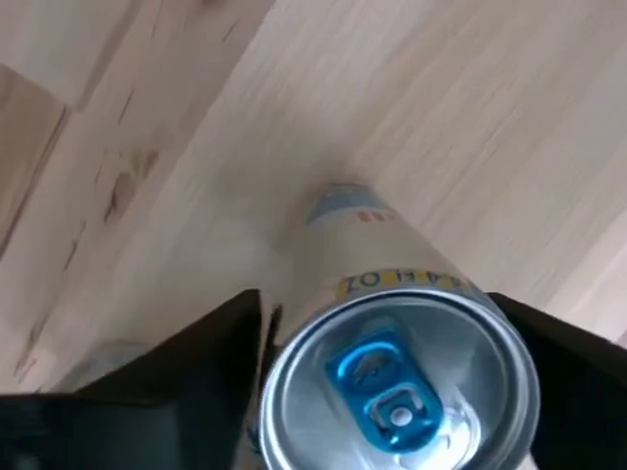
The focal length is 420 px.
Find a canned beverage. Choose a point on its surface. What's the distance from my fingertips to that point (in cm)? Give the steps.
Where the fingertips would meet: pixel (383, 306), depth: about 10.9 cm
Canned beverage: pixel (402, 384), depth: about 7.4 cm
Ahead = object depth - fingertip depth = 7.4 - 10.9 = -3.5 cm
Right of the fingertips: about 0.0 cm
Down from the fingertips: about 0.8 cm
Distance = sqrt(ahead^2 + right^2 + down^2) = sqrt((-3.5)^2 + 0.0^2 + 0.8^2) = 3.6 cm
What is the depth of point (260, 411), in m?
0.076
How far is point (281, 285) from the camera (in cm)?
21.0
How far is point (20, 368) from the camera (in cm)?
25.3
